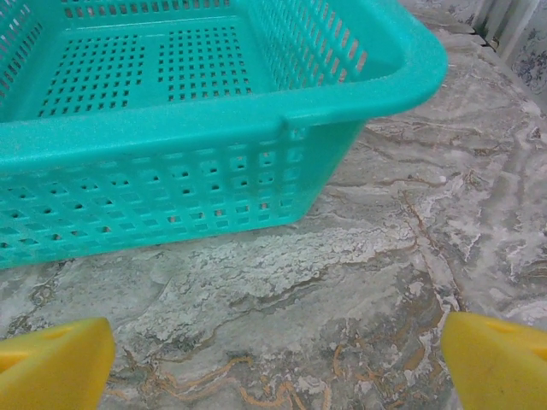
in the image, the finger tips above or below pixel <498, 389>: Above.
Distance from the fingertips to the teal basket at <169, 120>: 6.4 cm.
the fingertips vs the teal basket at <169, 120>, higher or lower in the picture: Lower.
